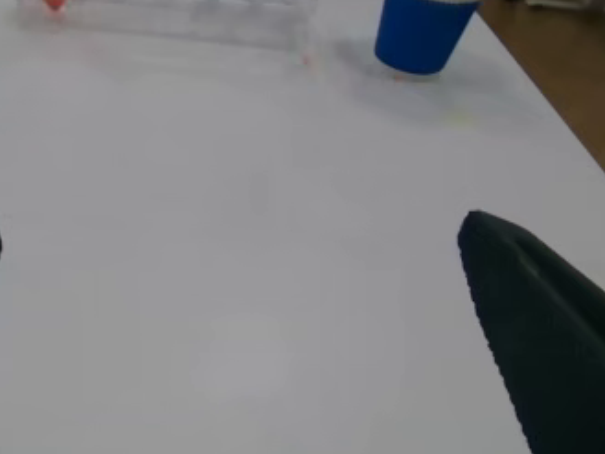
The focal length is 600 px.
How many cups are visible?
There is one cup.

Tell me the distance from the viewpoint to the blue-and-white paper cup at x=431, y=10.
18.6 in

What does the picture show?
A white tabletop with a blue cup and a clear plastic object near the far edge, and a dark gripper finger on the right.

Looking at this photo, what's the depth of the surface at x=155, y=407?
9.6 in

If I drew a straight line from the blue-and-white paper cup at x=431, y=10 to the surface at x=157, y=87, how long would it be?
8.3 in

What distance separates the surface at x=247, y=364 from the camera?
10.7 in

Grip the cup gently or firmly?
Gently

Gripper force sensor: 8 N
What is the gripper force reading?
8 N

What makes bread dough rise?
Yeast producing gas

